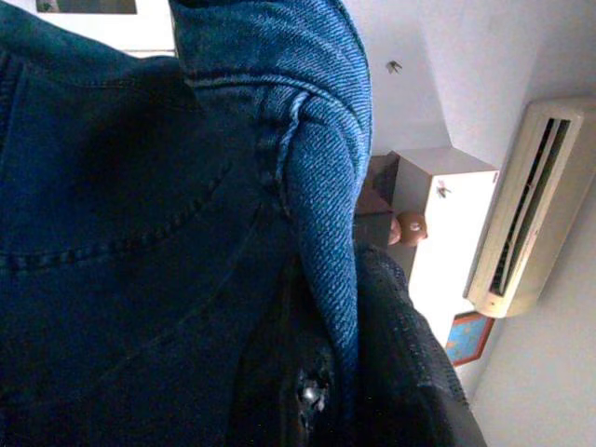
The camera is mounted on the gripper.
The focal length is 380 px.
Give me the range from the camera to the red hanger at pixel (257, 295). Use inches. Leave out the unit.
no red hanger visible

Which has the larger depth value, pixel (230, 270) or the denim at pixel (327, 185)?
pixel (230, 270)

